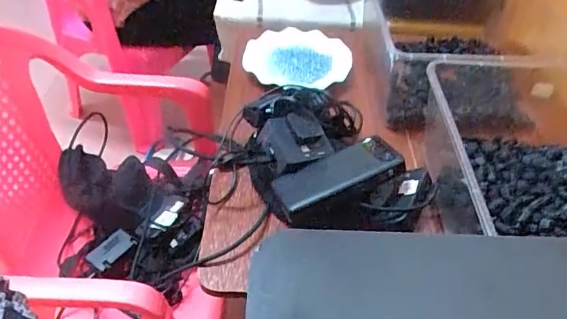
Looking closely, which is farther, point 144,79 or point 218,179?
point 144,79

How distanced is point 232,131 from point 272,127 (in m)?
0.098

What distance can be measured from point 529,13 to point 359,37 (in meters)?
0.353

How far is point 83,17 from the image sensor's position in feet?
4.198

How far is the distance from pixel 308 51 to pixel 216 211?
41.5 cm

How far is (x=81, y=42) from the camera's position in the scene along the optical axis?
52.79 inches

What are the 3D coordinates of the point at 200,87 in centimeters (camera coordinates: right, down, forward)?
(-15.8, -13.7, 89.1)

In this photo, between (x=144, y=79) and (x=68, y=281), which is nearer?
(x=68, y=281)

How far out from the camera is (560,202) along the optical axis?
1.895 feet

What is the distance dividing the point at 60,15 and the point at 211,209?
1020mm

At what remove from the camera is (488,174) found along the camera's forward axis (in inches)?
24.29

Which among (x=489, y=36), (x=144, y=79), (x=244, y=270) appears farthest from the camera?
(x=489, y=36)

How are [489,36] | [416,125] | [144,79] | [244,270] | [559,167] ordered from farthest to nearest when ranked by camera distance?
[489,36] > [144,79] > [416,125] > [559,167] > [244,270]

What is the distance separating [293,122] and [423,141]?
0.219 metres

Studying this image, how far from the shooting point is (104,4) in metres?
1.197

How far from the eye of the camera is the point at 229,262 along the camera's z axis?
1.807 ft

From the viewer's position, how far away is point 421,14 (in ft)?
3.565

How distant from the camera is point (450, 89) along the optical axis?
2.397ft

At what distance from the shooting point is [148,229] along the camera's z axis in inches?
30.96

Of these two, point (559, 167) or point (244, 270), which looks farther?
point (559, 167)

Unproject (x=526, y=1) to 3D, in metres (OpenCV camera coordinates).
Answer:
(0.489, -0.317, 0.938)

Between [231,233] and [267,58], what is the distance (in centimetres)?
40.5

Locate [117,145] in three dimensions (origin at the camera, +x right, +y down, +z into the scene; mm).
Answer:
(-548, -46, 1540)
